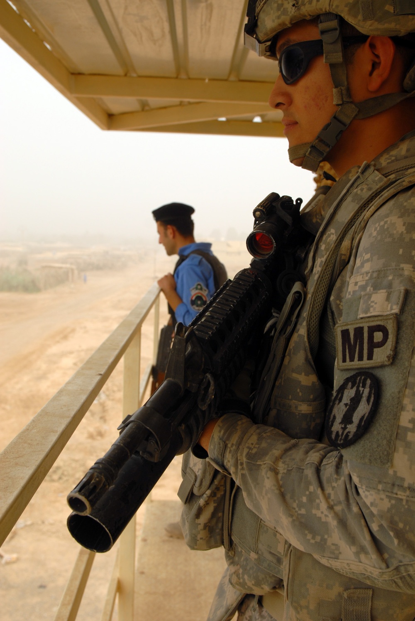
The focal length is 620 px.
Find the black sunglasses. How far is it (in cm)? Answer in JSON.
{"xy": [304, 56], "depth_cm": 96.5}
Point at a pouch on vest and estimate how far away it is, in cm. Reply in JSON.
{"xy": [205, 504], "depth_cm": 100.6}
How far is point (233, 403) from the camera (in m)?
0.95
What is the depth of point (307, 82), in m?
0.98
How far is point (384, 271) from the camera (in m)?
0.81
